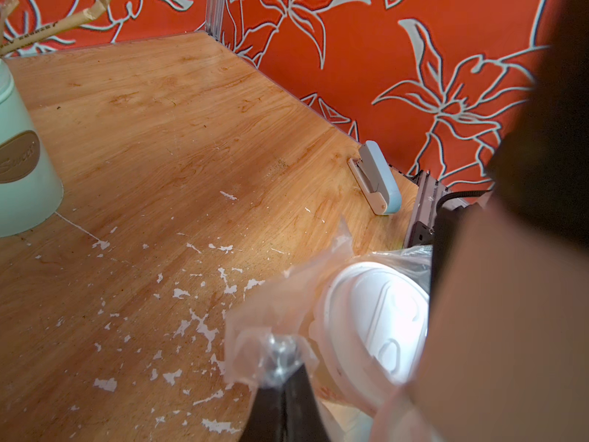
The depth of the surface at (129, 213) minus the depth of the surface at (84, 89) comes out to -8 cm.
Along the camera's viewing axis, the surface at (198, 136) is 44 cm out.
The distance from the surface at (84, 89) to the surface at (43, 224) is 26 cm.
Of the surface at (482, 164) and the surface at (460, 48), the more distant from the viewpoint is the surface at (482, 164).
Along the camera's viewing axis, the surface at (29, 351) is 21 cm out.
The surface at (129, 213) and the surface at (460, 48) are 68 cm apart.
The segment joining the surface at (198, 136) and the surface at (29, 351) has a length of 35 cm.
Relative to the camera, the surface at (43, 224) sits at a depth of 27 cm.
